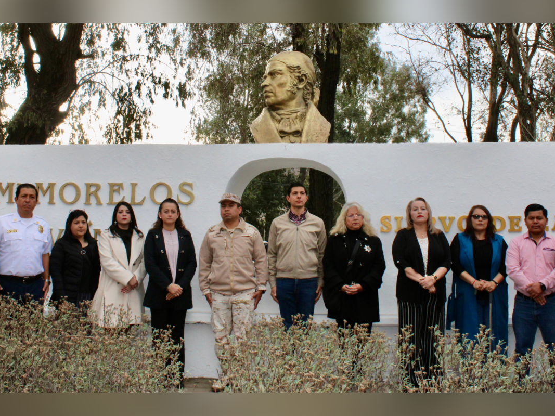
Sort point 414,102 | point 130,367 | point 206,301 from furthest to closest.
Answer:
1. point 414,102
2. point 206,301
3. point 130,367

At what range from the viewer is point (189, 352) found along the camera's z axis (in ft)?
17.3

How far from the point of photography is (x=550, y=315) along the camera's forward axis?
4.30 m

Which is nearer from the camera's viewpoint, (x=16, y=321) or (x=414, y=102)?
(x=16, y=321)

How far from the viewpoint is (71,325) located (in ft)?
12.7

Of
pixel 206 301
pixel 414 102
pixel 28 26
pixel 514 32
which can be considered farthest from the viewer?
pixel 414 102

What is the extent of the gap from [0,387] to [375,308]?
2.60m

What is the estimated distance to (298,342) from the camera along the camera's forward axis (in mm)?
3208

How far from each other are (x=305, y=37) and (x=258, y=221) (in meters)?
12.0

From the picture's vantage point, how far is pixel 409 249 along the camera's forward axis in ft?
14.2

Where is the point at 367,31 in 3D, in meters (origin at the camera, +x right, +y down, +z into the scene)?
(1.66, -3.24, 10.28)

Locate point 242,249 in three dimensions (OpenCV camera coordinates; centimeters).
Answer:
(-28, 33, 448)

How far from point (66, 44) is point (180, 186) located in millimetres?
6001

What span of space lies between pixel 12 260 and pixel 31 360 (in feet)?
5.40

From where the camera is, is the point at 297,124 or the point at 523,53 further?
the point at 523,53

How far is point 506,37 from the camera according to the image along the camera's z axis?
503 inches

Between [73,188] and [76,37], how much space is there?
216 inches

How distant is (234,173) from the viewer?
550 centimetres

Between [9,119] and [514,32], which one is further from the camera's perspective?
[514,32]

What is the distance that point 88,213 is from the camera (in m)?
5.54

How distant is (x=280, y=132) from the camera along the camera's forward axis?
5.89 meters

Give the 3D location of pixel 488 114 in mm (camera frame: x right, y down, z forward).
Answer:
(5401, -2401, 14247)

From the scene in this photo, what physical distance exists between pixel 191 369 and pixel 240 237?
5.06 ft
